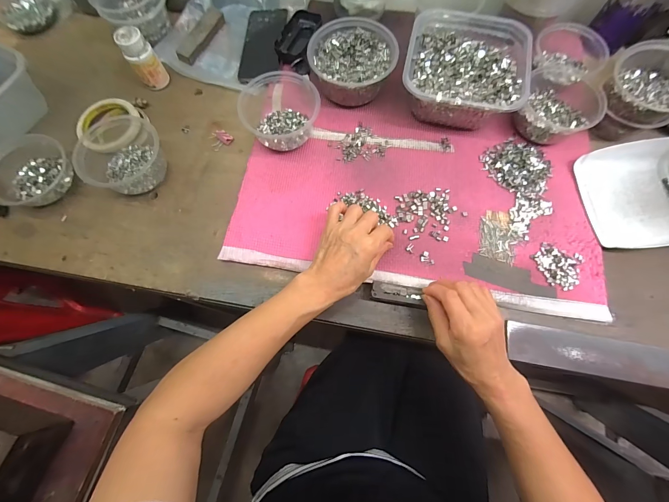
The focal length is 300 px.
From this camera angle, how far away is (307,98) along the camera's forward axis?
491 millimetres

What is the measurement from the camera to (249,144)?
0.48 meters

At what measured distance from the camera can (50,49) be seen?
0.54 m

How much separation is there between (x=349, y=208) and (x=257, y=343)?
0.20 metres

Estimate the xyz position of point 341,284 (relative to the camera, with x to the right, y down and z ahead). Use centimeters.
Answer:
(0.8, 4.0, 34.8)

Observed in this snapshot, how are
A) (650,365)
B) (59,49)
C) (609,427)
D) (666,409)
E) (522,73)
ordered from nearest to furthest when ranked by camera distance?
(650,365) < (522,73) < (59,49) < (609,427) < (666,409)

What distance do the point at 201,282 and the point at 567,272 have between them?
502 millimetres

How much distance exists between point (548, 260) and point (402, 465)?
1.187 ft

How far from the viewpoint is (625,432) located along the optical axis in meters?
0.78

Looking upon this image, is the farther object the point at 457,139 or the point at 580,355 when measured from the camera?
the point at 457,139

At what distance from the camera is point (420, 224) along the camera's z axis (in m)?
0.43

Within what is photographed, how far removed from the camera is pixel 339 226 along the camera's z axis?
0.37 meters

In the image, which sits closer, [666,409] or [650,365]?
[650,365]

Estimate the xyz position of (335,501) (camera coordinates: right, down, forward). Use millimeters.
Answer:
(2, 268, 318)

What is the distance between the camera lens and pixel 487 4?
552mm

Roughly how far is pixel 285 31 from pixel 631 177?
603 mm

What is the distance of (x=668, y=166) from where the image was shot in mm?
445

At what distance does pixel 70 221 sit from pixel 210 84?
1.041 feet

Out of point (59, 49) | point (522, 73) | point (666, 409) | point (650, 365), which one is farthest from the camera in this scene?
point (666, 409)

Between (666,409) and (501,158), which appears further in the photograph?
(666,409)

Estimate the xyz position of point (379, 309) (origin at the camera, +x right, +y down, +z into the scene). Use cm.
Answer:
(6.2, 8.0, 40.6)

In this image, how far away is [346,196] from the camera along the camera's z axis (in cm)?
44.1

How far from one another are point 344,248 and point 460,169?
0.803ft
